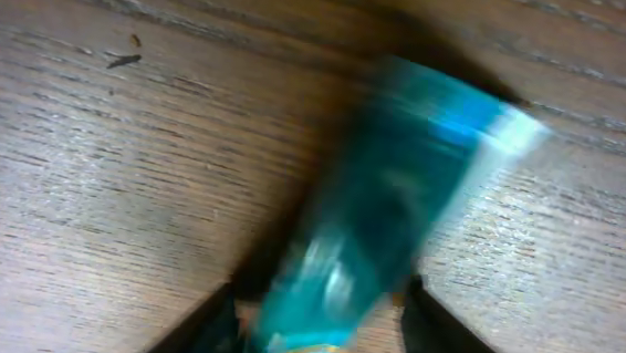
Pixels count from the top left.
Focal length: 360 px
(1) Is the blurred tube seen at (388, 205) more distant from the camera than 7 inches?
Solution: no
(2) Depth reading at the spot at (59, 161)? Answer in a sentence.
Solution: I'd say 3.0 inches.
(3) Who's farther from the camera here, the spot at (118, 262) or the spot at (429, 52)? Answer in a sentence.
Solution: I think the spot at (118, 262).
(4) Distance of the spot at (592, 266) from camera < 2.4 inches?
Solution: no
(5) i need the depth for the spot at (190, 105)
Answer in a sentence.
Solution: Its depth is about 2.7 inches.
